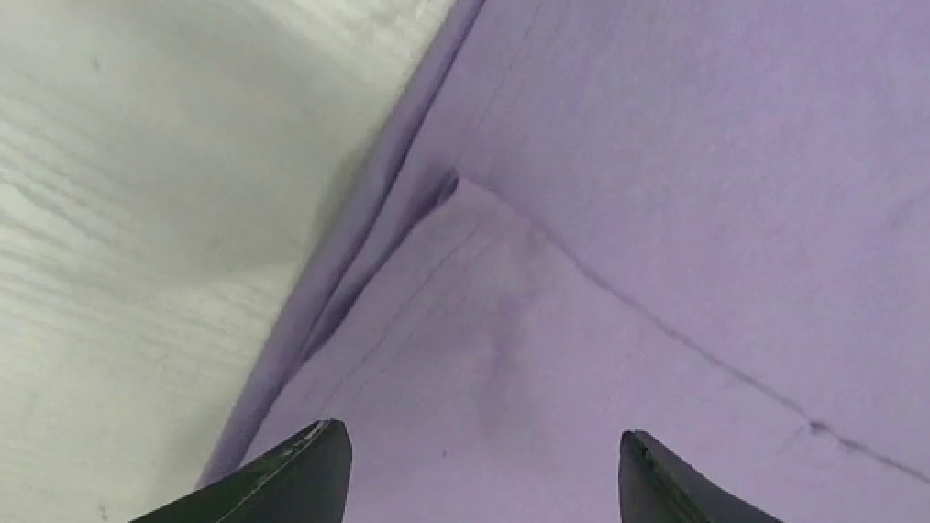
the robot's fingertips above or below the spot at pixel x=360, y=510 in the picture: Above
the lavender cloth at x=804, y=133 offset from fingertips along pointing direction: 12cm
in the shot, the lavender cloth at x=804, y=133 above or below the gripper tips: Above
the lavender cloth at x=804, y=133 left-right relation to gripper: Right
